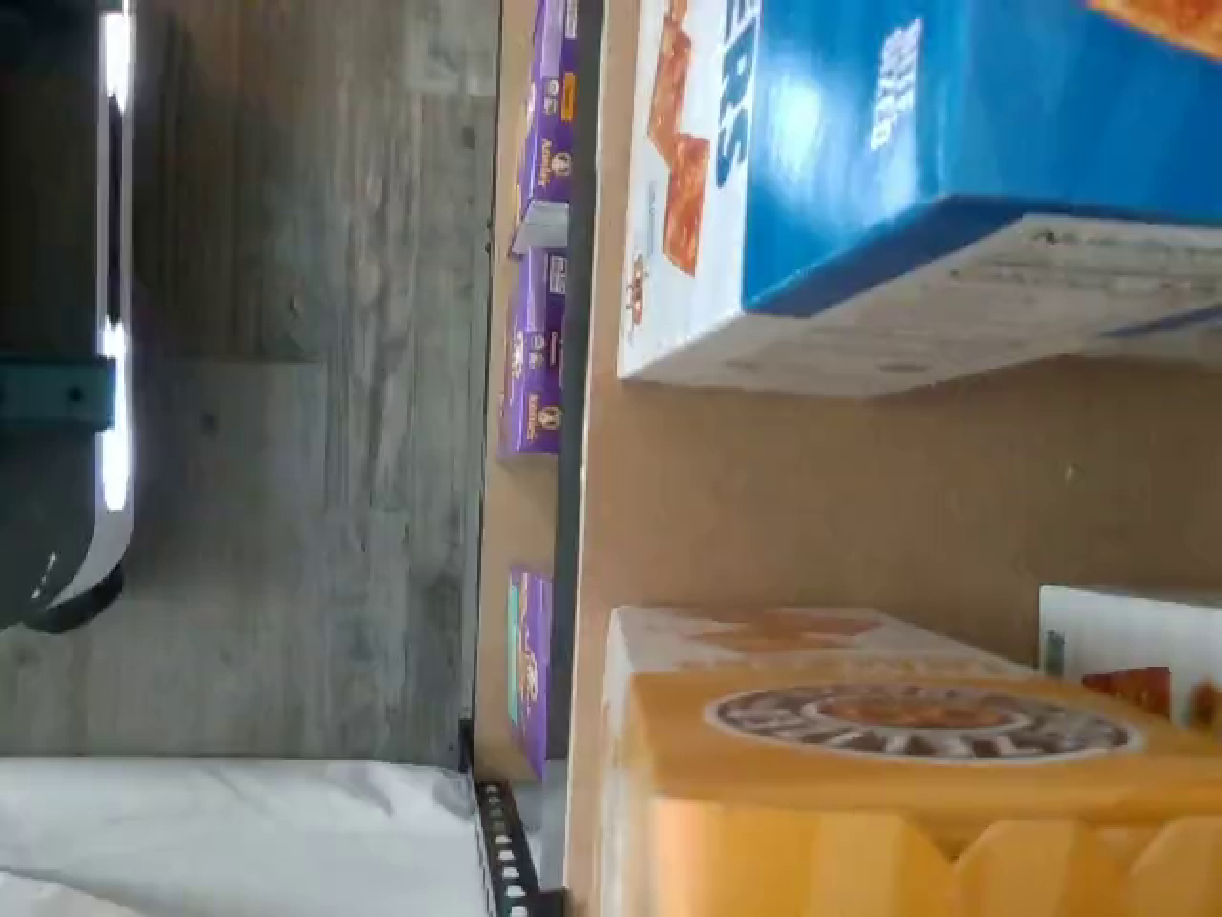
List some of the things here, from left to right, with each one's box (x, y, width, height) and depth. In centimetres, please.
- white plastic sheet: [0, 758, 487, 159], 94.1 cm
- black perforated metal post: [475, 781, 88, 136], 73.0 cm
- purple box: [498, 248, 69, 209], 77.2 cm
- purple box: [508, 565, 44, 214], 82.4 cm
- purple box: [512, 0, 65, 254], 77.6 cm
- blue cracker box: [619, 0, 603, 397], 15.4 cm
- white box: [1039, 585, 183, 152], 28.2 cm

